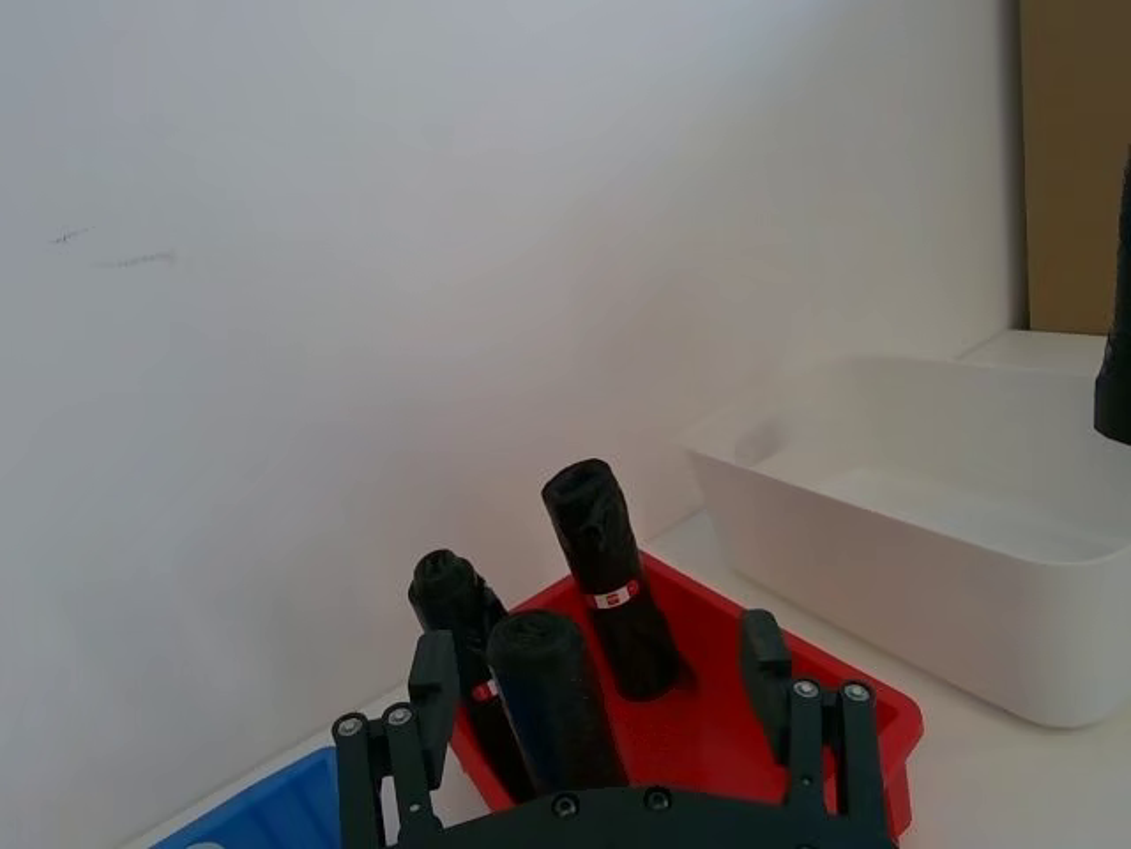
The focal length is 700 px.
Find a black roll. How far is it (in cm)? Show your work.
Pixel: (584, 496)
Edges: (583, 593), (642, 570)
Span in pixels = √((642 - 583)² + (593 - 570)²) = 63 px
Real span ≈ 3.9 cm
Depth = focal length × real span / span in pixels = 700 × 3.9 / 63 = 43.3 cm
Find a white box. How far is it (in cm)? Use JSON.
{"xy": [937, 504], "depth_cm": 54.8}
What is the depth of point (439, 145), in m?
0.49
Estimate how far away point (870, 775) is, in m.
0.14
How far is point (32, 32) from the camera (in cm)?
37.4
